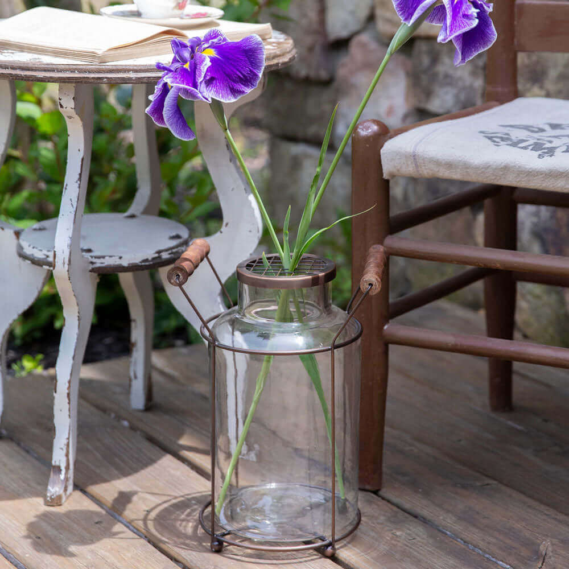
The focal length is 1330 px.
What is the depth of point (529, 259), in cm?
152.4
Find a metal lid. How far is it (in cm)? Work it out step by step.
Pixel: (285, 278)
Edge pixels: (236, 273), (334, 271)
Size in pixels = √((334 − 236)² + (273 − 271)²) = 98 px
True size ≈ 10.9 cm
Depth = focal length × true size ÷ size in pixels = 1330 × 10.9 ÷ 98 = 147.9 cm
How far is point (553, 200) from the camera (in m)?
1.760
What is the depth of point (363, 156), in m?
1.582
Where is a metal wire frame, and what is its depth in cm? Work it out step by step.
Pixel: (332, 349)
Edge pixels: (206, 256), (272, 549)
Size in pixels = √((272 − 206)² + (549 − 256)²) = 300 px
True size ≈ 34.9 cm
Depth = focal length × true size ÷ size in pixels = 1330 × 34.9 ÷ 300 = 154.7 cm
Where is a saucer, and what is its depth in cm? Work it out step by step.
Pixel: (180, 23)
Edge pixels: (99, 11), (222, 16)
Size in pixels = √((222 − 99)² + (16 − 11)²) = 123 px
True size ≈ 15.9 cm
Depth = focal length × true size ÷ size in pixels = 1330 × 15.9 ÷ 123 = 171.9 cm
